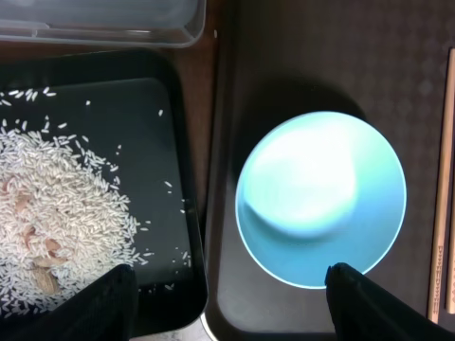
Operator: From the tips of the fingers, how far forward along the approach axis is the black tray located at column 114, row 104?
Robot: about 15.7 cm
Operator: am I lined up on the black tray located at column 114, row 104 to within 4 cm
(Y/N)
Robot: N
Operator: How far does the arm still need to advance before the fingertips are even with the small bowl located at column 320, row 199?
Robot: about 14.9 cm
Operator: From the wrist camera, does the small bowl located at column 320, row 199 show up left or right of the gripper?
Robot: right
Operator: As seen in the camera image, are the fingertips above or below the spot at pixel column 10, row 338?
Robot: above
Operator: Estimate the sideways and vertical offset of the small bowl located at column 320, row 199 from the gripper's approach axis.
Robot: 7.6 cm to the right / 6.1 cm down
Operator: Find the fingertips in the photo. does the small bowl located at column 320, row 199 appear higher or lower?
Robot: higher
